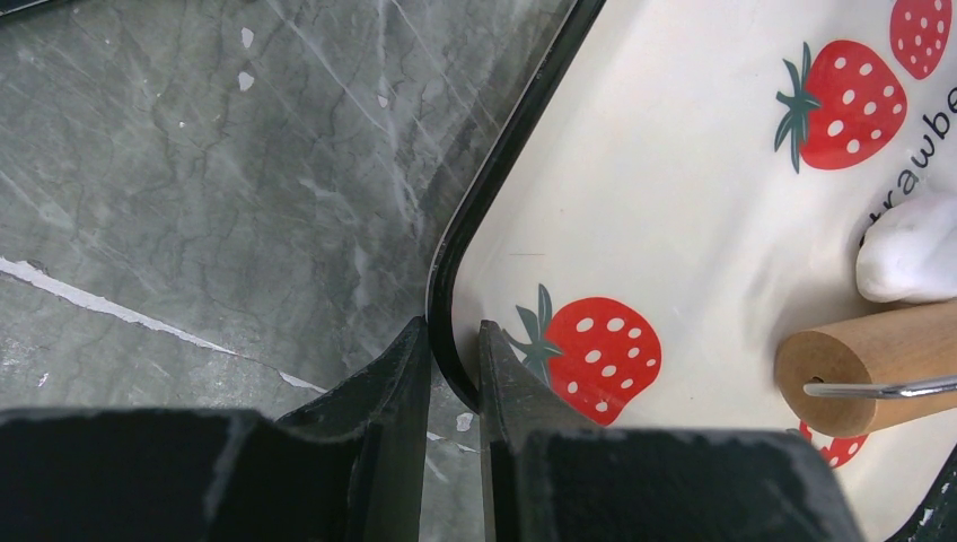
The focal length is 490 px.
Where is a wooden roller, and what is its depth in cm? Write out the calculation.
Pixel: (892, 347)
Edge pixels: (861, 318), (885, 426)
Span in the image = √((885 − 861)² + (426 − 318)²) = 111 px
Real span ≈ 3.9 cm
Depth = focal length × real span ÷ span in the image = 490 × 3.9 ÷ 111 = 17.2 cm
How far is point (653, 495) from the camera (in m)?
0.031
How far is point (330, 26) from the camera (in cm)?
12.9
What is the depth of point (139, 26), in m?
0.117
